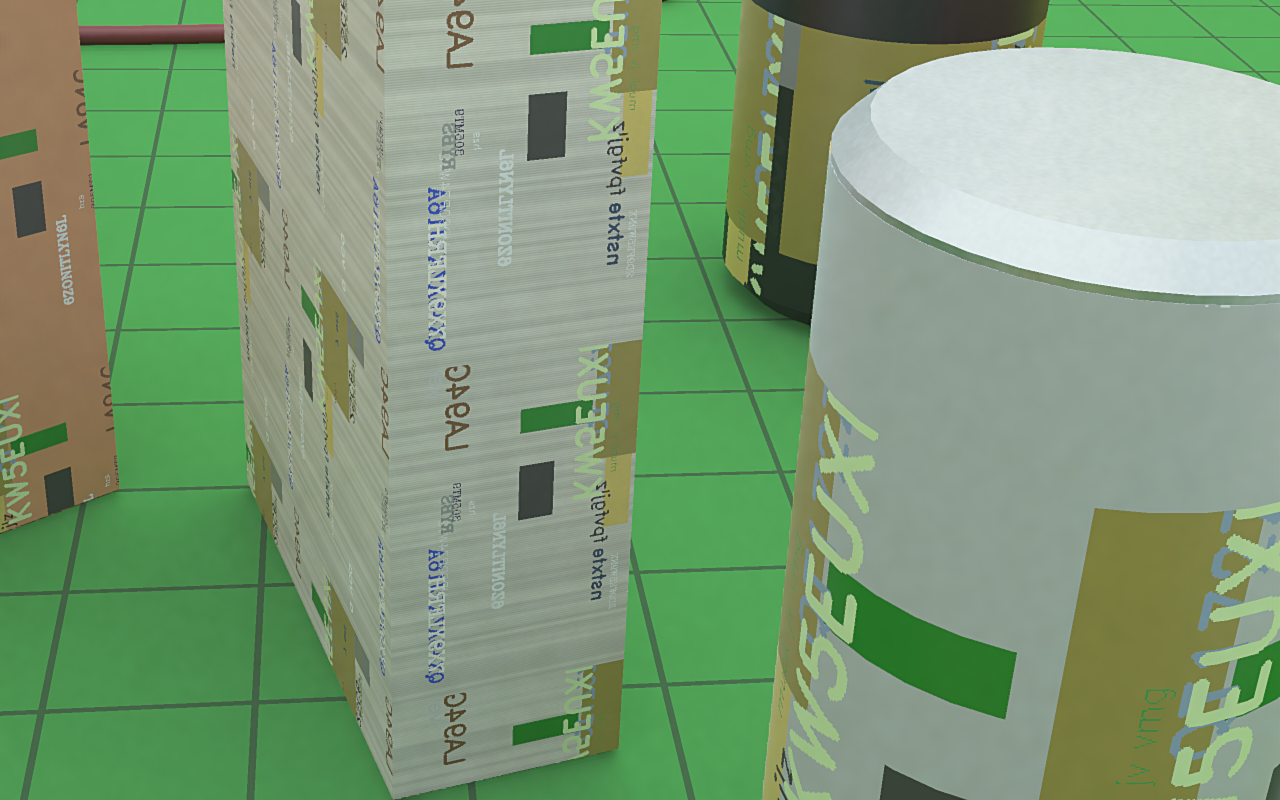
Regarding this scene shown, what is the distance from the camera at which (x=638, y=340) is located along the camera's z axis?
0.276 meters

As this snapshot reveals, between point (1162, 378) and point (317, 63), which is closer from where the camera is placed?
point (1162, 378)

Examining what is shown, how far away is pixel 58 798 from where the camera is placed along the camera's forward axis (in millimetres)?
296

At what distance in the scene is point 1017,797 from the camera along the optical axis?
0.224 metres

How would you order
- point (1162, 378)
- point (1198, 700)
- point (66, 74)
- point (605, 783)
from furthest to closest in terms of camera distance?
point (66, 74) → point (605, 783) → point (1198, 700) → point (1162, 378)

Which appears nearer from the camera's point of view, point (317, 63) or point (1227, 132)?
point (1227, 132)

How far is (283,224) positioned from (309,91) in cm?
3.5

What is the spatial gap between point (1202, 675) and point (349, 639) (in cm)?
14.3

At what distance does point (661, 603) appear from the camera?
348mm

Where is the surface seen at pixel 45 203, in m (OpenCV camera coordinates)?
(-0.101, -0.033, 0.336)

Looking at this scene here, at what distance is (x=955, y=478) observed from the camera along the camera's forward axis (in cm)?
21.0

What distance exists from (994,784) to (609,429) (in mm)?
83

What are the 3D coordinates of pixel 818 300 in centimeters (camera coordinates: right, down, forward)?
(2.1, -1.1, 22.8)

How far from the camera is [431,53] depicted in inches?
9.60

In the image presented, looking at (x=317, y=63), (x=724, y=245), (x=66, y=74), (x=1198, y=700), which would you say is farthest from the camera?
(x=724, y=245)

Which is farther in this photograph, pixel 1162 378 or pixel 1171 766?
pixel 1171 766

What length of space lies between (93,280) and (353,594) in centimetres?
8.7

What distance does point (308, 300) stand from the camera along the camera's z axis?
0.302m

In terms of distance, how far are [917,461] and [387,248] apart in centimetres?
7.9

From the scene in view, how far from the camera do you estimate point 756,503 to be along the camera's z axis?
0.379 meters

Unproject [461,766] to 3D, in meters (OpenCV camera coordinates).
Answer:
(-0.027, 0.056, 0.300)

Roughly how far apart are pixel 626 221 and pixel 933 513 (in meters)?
0.072

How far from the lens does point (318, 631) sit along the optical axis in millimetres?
332
